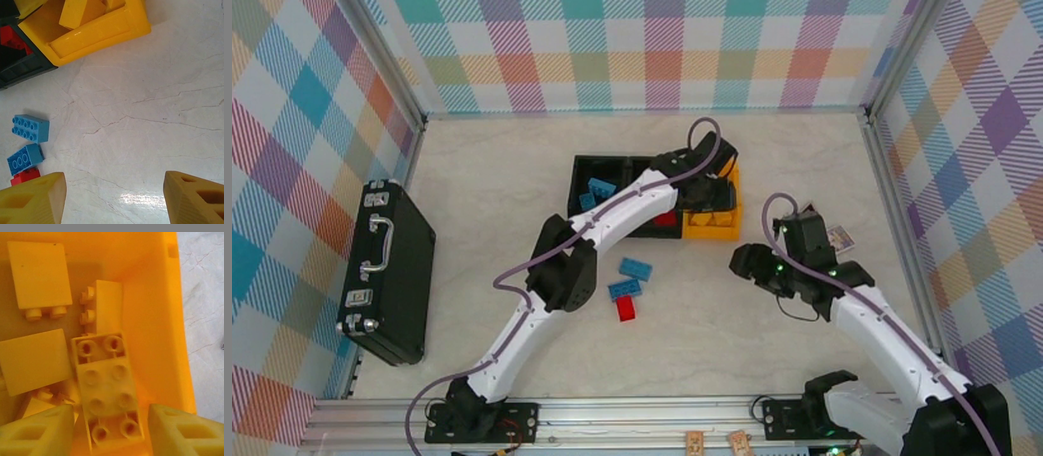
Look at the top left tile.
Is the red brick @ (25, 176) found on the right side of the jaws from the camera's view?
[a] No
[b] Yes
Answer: [a] No
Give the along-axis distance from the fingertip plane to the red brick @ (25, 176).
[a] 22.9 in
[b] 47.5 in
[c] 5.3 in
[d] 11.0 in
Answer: [c] 5.3 in
